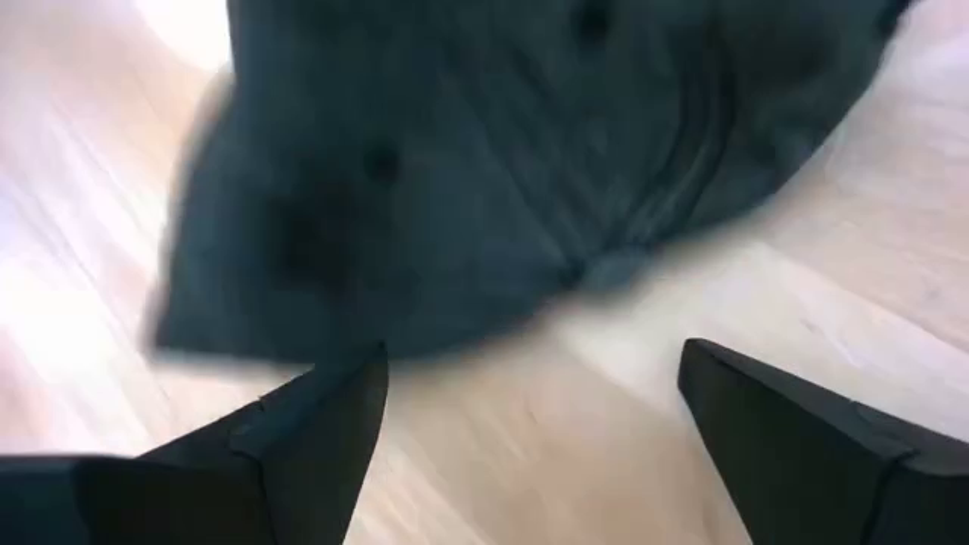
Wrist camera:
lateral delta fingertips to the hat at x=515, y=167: Left: 0.003 m
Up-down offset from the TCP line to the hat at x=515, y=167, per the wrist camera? Up: 0.037 m
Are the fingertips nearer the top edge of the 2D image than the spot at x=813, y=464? Yes
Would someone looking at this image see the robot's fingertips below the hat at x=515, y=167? Yes
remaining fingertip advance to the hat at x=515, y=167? Around 0.033 m
